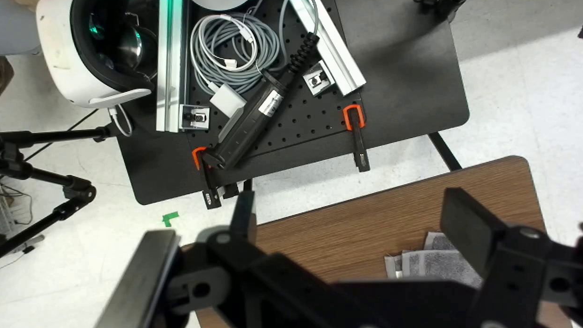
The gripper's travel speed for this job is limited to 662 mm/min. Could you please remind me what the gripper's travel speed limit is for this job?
The gripper's travel speed is limited to 662 mm/min.
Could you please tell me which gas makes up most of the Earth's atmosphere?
Nitrogen makes up most of the Earth's atmosphere.
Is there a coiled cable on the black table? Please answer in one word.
Yes
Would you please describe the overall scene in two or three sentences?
The view looks down on a black table and a brown wood-grain surface standing on a pale floor. The black table holds a perforated plate, metal rails, coiled cable and a black handheld device, with orange and black clamps at its edge. Grey cloth-like pieces lie on the wood-grain surface, and dark gripper parts fill the bottom of the view.
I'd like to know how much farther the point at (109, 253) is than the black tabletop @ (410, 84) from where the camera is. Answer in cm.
Looks like 93.7 cm.
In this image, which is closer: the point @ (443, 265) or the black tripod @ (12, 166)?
the black tripod
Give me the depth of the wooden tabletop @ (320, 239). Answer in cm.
I'd say 62.5 cm.
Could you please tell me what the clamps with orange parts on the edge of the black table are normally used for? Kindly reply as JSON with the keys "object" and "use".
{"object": "clamp", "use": "holding things firmly in place, such as fixing an item to a table"}
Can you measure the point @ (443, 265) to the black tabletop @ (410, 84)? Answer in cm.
Around 30.8 cm.
